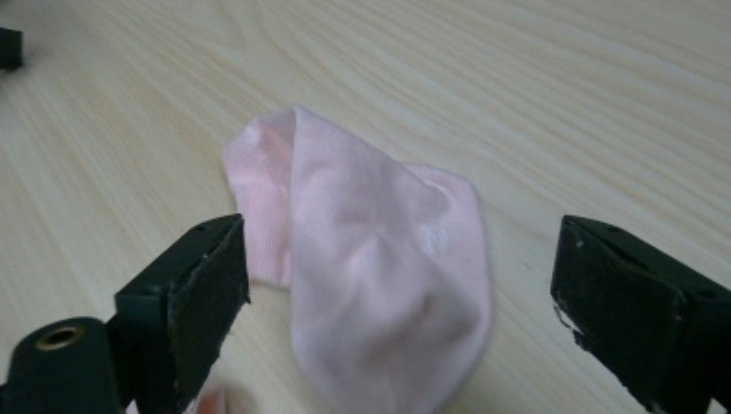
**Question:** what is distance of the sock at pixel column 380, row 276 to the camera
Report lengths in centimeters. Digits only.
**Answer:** 12.3

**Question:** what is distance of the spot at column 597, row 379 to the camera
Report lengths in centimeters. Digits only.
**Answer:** 13.0

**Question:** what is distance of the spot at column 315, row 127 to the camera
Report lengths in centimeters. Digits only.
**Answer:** 13.5

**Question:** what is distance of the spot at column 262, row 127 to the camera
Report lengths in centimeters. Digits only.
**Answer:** 17.1

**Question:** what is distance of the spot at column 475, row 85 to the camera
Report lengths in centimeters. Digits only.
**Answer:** 19.0

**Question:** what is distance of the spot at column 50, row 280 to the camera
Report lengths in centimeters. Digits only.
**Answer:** 17.1

